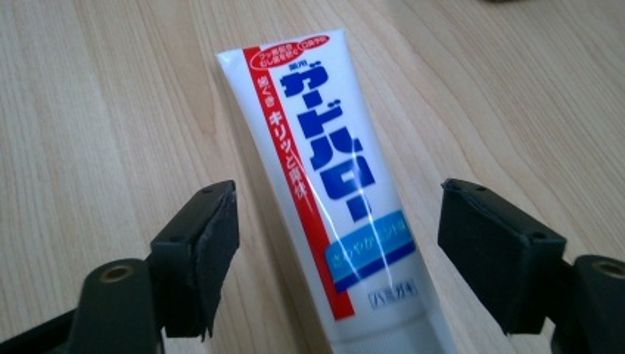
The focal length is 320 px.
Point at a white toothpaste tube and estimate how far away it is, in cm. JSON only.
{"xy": [292, 77], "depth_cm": 12.9}
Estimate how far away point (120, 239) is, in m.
0.126
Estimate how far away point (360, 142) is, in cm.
11.5
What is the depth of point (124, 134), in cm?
13.8
